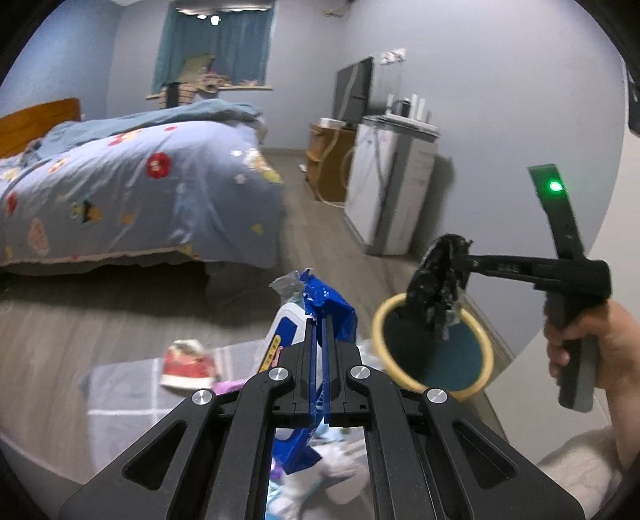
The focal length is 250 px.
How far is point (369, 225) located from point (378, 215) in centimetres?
8.0

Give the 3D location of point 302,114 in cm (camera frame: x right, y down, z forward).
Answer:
(-22.8, -188.9, 269.8)

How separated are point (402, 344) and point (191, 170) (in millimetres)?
706

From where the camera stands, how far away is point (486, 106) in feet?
2.08

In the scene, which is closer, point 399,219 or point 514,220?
point 514,220

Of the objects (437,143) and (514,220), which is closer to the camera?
(514,220)

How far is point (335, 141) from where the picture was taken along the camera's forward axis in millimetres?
1413

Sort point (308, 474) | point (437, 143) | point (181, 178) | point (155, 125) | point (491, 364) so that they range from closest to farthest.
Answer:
point (308, 474), point (491, 364), point (181, 178), point (155, 125), point (437, 143)

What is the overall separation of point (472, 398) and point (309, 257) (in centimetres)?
84.5

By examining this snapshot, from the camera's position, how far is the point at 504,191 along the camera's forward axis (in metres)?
0.65

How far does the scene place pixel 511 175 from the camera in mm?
606

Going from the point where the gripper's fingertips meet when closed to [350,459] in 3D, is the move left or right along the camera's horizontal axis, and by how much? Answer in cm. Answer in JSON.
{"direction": "right", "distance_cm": 4.0}

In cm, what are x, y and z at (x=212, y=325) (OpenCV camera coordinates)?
(-33.4, 18.9, 69.7)

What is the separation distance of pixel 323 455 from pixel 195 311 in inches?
25.11

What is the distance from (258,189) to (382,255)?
2.438 ft

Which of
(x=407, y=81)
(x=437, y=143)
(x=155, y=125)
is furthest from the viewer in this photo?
(x=407, y=81)

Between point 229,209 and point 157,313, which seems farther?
point 157,313

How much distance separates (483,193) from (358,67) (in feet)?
3.60

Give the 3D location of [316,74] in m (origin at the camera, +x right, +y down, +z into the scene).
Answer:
(-0.046, -2.361, 2.396)

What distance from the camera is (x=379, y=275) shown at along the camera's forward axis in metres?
1.03

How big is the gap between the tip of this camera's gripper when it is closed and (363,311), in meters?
0.74

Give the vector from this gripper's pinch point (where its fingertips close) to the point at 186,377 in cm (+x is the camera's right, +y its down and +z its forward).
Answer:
(-20.4, 13.7, 17.7)

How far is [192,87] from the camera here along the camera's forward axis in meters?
2.13

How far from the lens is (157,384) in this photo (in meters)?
0.30

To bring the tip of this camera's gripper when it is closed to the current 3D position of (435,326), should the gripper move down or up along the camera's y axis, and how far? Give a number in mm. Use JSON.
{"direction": "down", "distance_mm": 41}

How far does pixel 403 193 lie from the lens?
0.99 m

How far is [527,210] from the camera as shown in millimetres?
567
